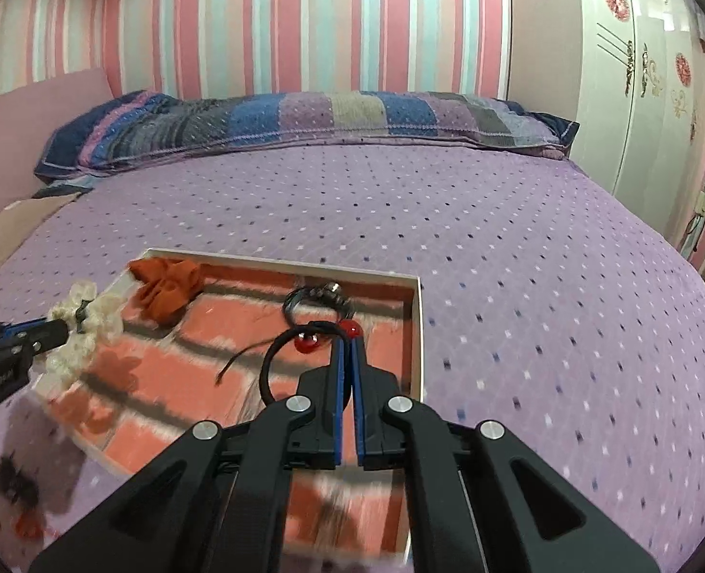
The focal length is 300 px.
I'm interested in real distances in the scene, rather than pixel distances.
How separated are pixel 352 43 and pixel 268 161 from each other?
3.171ft

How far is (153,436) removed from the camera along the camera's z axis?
0.566 feet

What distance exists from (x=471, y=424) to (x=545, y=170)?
2.952ft

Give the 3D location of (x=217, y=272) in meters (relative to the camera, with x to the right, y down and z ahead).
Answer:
(-0.154, -0.015, 0.315)

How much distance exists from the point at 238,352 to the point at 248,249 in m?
0.163

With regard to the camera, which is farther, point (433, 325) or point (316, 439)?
point (433, 325)

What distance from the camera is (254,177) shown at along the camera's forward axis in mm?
596

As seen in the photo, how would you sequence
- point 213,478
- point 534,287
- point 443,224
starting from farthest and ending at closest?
point 443,224 > point 534,287 > point 213,478

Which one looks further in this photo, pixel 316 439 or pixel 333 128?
pixel 333 128

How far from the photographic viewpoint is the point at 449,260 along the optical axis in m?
0.367

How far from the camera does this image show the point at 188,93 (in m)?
1.136

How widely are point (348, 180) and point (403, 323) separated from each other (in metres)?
0.390

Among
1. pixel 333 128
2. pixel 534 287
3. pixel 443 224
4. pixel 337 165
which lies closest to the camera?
pixel 534 287

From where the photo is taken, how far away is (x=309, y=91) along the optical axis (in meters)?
1.165

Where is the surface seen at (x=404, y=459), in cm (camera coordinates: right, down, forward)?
(1.4, 4.6, 6.8)

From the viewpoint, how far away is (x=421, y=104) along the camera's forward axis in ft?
2.724

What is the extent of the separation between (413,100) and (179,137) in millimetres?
784

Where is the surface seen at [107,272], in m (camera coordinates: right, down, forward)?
(-0.364, -0.017, 0.332)

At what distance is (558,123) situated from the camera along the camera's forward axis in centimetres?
87.3

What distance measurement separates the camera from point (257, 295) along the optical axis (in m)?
0.303

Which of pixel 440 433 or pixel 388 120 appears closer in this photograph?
pixel 440 433

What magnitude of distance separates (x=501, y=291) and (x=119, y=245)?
581 millimetres

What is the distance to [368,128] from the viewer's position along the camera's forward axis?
0.802m
